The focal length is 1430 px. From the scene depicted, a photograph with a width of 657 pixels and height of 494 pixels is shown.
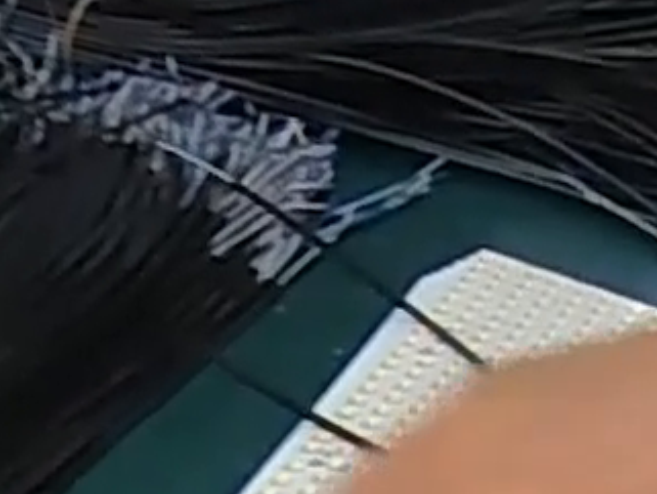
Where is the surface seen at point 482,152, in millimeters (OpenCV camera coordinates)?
(64, -39, 597)

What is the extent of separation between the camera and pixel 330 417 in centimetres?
42.5

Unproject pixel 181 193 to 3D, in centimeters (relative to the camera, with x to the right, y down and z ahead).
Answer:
(-5.6, -2.0, 54.9)

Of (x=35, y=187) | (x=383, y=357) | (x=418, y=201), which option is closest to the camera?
(x=383, y=357)

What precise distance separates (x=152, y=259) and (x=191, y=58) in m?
0.139

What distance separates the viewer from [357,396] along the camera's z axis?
0.430m

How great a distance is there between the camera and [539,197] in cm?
58.0

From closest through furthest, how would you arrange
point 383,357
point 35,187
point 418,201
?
1. point 383,357
2. point 35,187
3. point 418,201

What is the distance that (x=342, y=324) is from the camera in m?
0.493

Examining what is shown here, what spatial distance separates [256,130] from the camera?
0.587 m

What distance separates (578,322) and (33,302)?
0.174 meters

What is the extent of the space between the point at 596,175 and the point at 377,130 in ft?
0.307

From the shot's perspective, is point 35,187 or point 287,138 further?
point 287,138

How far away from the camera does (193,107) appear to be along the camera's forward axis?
58.4 centimetres

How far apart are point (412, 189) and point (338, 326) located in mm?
105

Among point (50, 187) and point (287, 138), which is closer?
point (50, 187)

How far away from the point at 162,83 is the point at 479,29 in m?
0.136

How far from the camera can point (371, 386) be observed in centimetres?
43.4

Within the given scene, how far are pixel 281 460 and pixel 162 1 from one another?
0.970ft

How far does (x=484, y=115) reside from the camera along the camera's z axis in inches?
23.79

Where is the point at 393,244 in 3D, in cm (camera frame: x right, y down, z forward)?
(2.6, -0.1, 55.8)

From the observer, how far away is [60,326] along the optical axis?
466 millimetres
